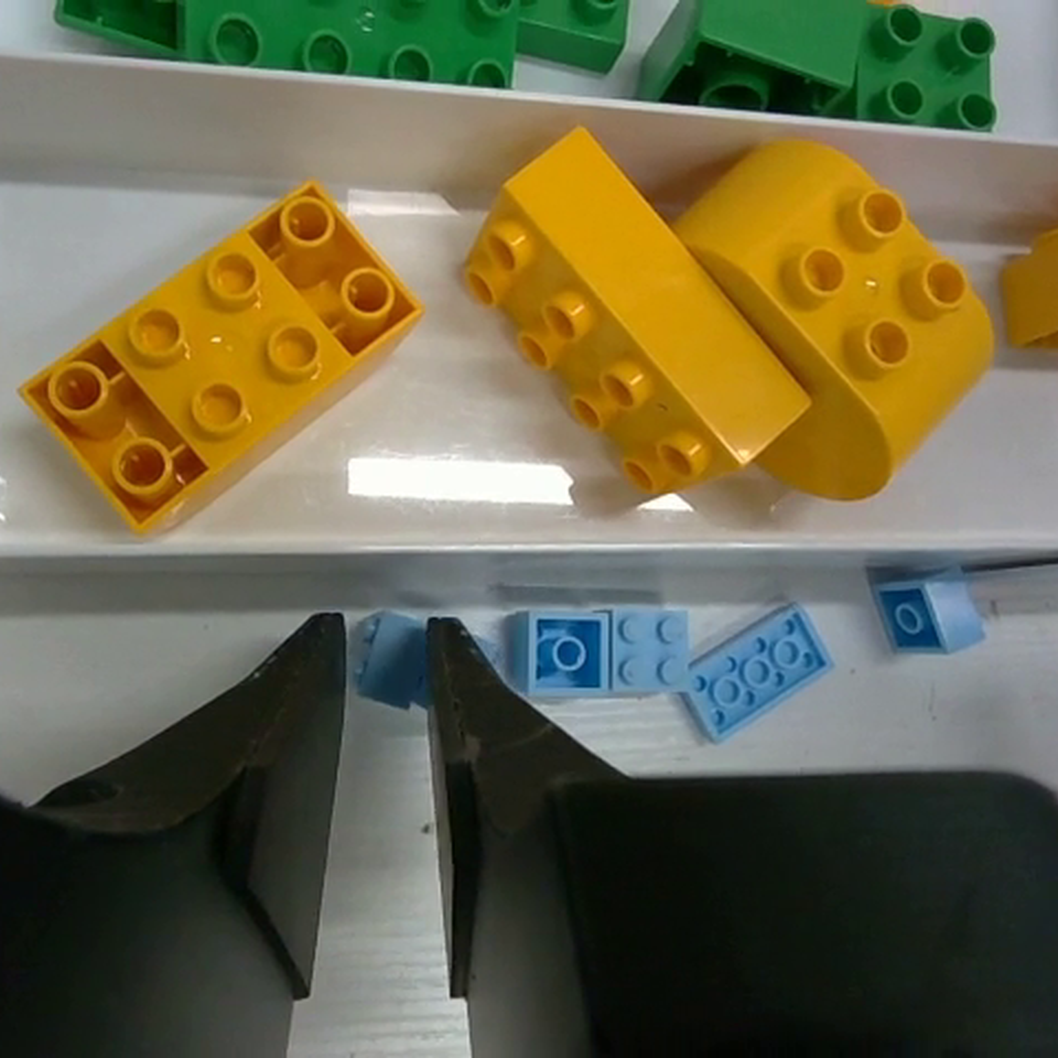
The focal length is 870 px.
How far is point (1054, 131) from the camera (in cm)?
20.4
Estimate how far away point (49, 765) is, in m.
0.153
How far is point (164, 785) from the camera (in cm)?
7.7
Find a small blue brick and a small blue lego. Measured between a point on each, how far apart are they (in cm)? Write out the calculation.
Small blue brick: at (746, 677), depth ~ 17.5 cm
Small blue lego: at (933, 616), depth ~ 17.3 cm
Difference in the image plane ~ 4.0 cm
Depth difference = 17.5 - 17.3 = 0.2 cm
Straight-line distance = sqrt(difference in the image plane**2 + depth difference**2) = sqrt(4.0**2 + 0.2**2) = 4.0 cm
